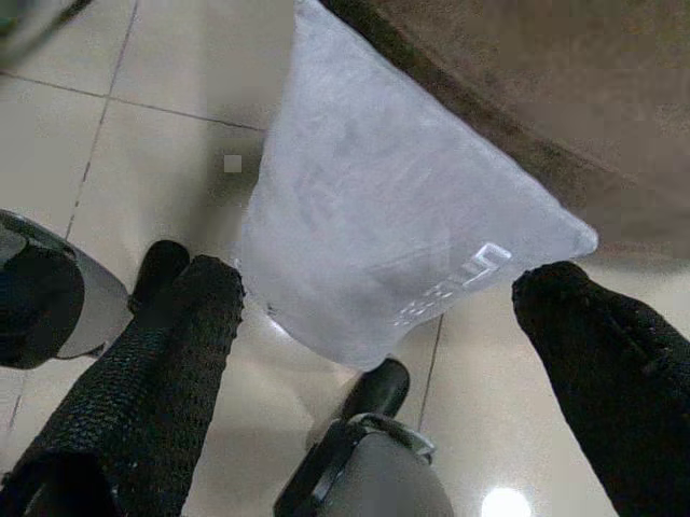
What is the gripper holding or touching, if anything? The black fingers appear to be touching a pale, soft-looking item at its two sides.
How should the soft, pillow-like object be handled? Grip it firmly enough that it doesn't slip, and lift it slowly so it doesn't drag on the floor.
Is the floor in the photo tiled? Yes, it is tiled.
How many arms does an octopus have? Eight arms
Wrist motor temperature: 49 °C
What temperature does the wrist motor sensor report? The wrist motor sensor reports 49 °C.
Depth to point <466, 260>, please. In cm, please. 34.0
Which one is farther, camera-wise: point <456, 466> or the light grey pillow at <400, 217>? point <456, 466>
